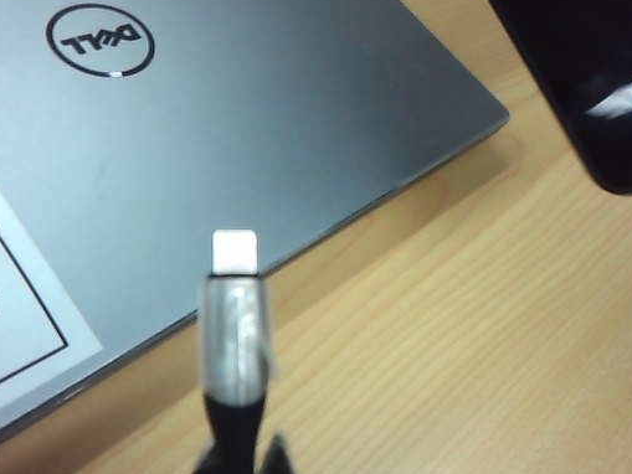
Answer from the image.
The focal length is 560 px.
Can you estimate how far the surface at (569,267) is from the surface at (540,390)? About 7.1 cm.
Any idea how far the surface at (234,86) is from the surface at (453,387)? About 15.0 cm.
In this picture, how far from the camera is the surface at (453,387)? About 22.1 cm.
